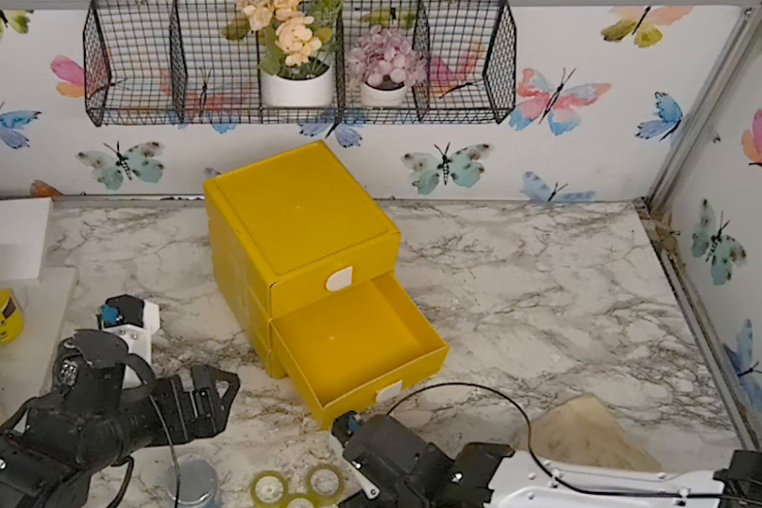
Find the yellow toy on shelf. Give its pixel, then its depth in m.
(8, 322), 1.002 m
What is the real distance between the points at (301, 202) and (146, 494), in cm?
42.5
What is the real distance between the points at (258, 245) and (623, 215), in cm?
70.6
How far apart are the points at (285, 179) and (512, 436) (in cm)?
46.2
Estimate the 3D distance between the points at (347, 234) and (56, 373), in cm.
44.7
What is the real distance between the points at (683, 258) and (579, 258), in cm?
20.7
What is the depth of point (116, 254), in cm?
117.6
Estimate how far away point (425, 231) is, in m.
1.219
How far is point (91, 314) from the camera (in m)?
1.091
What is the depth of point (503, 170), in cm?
123.5
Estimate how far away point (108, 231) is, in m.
1.202
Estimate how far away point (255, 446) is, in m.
0.953
